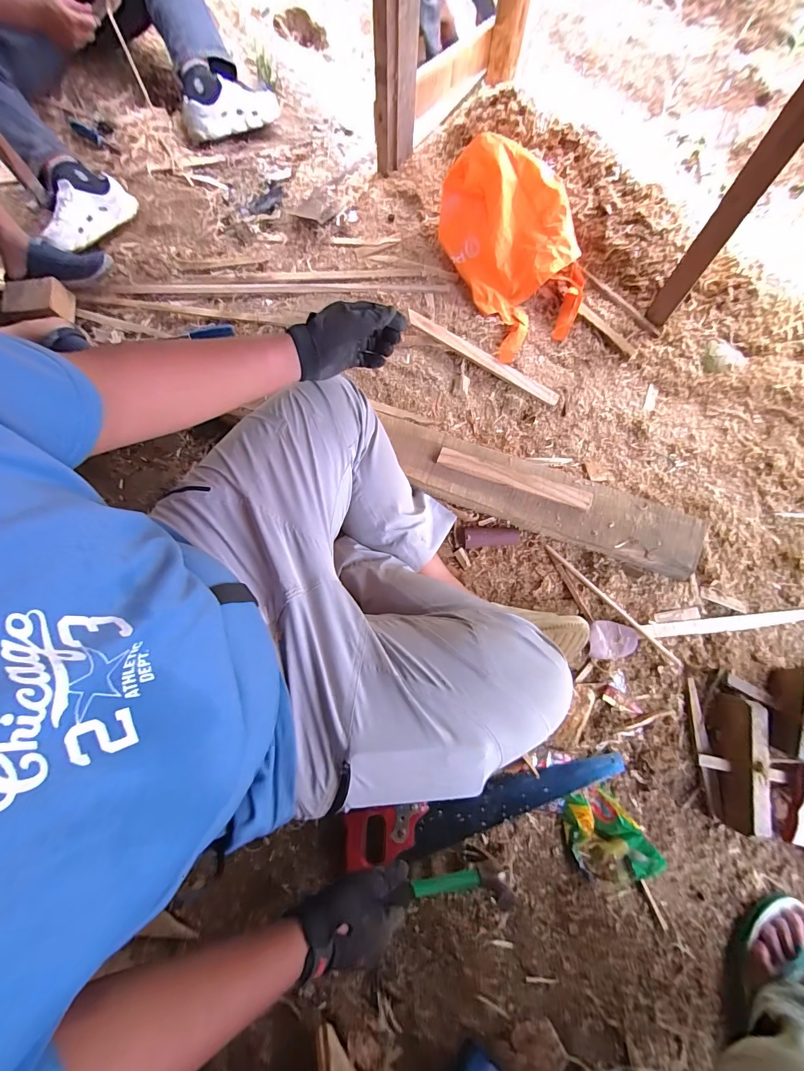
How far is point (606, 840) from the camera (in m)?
0.57
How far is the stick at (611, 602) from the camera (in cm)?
69.3
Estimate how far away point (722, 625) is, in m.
0.67
